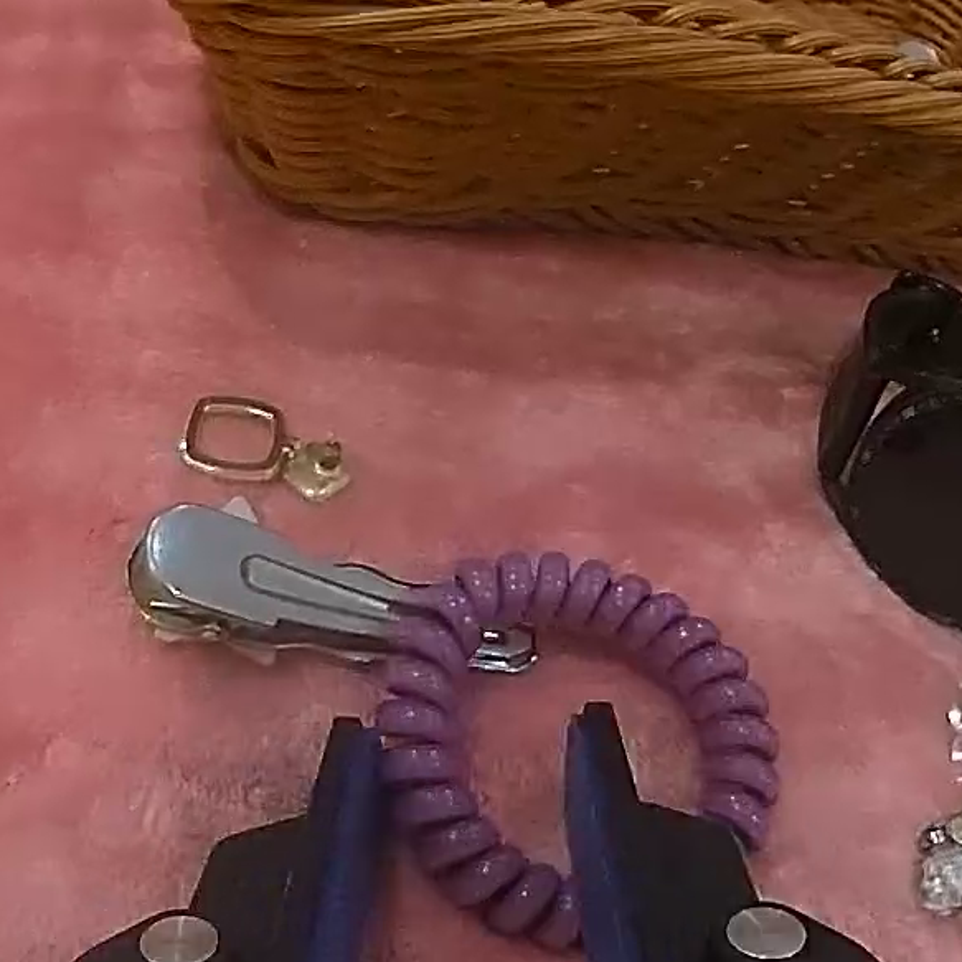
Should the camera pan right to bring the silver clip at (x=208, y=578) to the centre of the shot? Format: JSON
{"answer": "no"}
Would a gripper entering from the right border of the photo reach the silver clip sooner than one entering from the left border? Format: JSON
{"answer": "no"}
